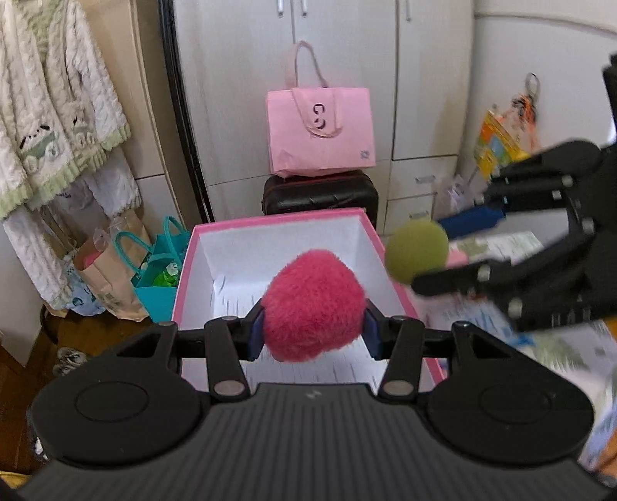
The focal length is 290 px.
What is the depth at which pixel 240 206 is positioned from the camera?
103.5 cm

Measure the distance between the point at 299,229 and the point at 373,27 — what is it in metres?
0.800

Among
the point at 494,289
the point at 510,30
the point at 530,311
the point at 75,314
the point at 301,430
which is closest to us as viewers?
the point at 301,430

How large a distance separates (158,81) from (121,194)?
1.463ft

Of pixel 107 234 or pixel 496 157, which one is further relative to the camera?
pixel 107 234

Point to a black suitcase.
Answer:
(320,192)

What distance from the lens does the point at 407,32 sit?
0.752 metres

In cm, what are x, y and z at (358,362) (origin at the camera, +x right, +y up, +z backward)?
(5.1, -13.8, -29.6)

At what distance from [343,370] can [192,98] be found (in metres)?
0.847

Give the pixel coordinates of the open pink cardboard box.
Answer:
(368, 273)

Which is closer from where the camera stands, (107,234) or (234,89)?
(234,89)

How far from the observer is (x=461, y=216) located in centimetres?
16.6

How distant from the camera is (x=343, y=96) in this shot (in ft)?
2.590

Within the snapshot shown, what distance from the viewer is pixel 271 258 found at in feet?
1.198

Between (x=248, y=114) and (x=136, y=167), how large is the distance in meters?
0.502

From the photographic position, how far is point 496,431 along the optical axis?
1.56 inches

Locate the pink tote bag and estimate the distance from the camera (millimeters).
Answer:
(320,131), 808 millimeters

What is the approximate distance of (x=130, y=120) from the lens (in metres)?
0.825

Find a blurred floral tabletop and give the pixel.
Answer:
[570,346]

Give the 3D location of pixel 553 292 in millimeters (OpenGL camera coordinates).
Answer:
(101, -23, -87)

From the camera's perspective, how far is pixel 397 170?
1.093 m
